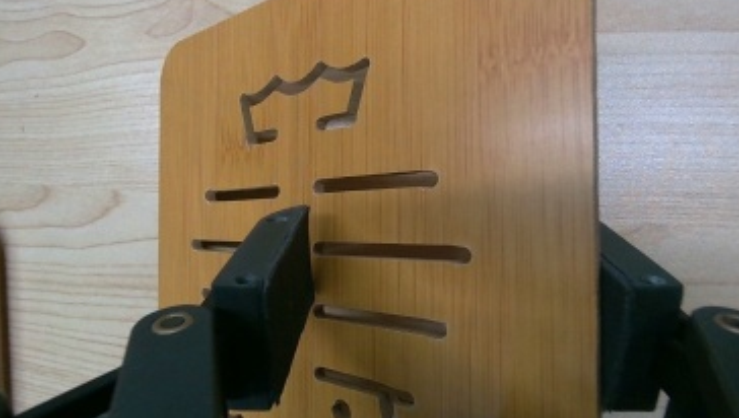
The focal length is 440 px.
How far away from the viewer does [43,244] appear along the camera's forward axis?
0.175 m

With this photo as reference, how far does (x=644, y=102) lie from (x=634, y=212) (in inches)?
1.19

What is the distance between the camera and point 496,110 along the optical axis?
0.246ft

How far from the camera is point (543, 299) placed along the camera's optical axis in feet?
0.228

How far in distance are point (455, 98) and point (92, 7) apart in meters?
0.162

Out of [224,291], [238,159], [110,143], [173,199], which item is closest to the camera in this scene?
[224,291]

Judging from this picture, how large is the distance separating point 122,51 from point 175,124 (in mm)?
46

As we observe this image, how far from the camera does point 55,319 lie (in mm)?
173

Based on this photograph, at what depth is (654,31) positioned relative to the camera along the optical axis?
0.384ft

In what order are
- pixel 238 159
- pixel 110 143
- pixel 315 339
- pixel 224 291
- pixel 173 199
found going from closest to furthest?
pixel 224 291
pixel 315 339
pixel 238 159
pixel 173 199
pixel 110 143

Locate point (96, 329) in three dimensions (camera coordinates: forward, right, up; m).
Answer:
(0.167, -0.101, -0.045)

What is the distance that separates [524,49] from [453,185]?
1.01 inches

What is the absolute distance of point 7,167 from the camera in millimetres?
181

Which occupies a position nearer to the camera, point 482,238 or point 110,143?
point 482,238

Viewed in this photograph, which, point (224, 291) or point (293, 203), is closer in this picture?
point (224, 291)

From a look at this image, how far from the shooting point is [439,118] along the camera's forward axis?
81mm

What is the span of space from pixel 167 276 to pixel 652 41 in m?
0.161

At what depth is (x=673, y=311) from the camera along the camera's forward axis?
6.5 centimetres

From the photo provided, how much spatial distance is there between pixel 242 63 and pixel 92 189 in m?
0.091

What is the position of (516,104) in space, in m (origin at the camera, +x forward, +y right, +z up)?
(0.073, 0.025, 0.018)

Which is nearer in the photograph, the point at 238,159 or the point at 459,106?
the point at 459,106

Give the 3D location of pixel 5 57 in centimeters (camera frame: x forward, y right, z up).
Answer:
(18.3, -14.6, 6.1)

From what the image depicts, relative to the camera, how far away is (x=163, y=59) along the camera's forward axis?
16.2 cm
